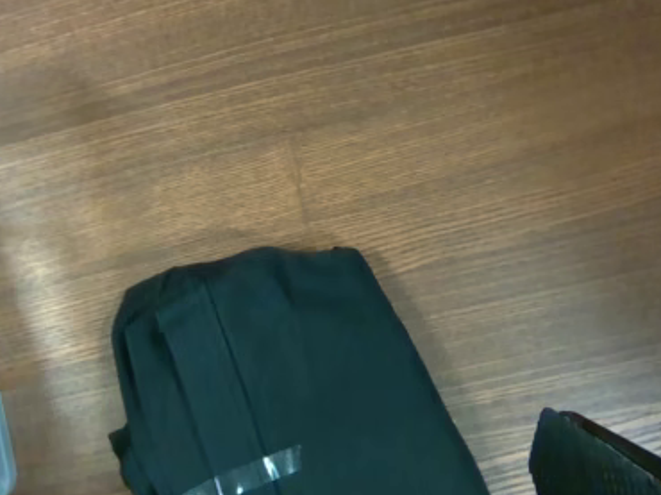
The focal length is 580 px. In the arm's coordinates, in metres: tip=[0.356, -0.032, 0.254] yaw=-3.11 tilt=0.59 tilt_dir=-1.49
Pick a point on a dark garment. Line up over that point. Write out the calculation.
Dark garment: at (267, 358)
Going straight down, the gripper lands at: (284, 352)
Offset right in the image ≈ -0.009 m
Offset up in the image ≈ -0.003 m
Image right, in the arm's axes = (cos(yaw), sin(yaw)) = (cos(-3.11), sin(-3.11)) = (-1.000, -0.032)
Image up, in the arm's axes = (-sin(yaw), cos(yaw)) = (0.032, -1.000)
Move = offset right × image right + offset up × image up = -0.009 × (-1.000, -0.032) + (-0.003) × (0.032, -1.000) = (0.009, 0.003) m
Target = tip + move = (0.356, -0.032) + (0.009, 0.003) = (0.365, -0.029) m
Length of the move = √(0.009² + 0.003²) = 0.009 m
Lined up before moving (within 0.02 m)? 0.009 < 0.02, so yes
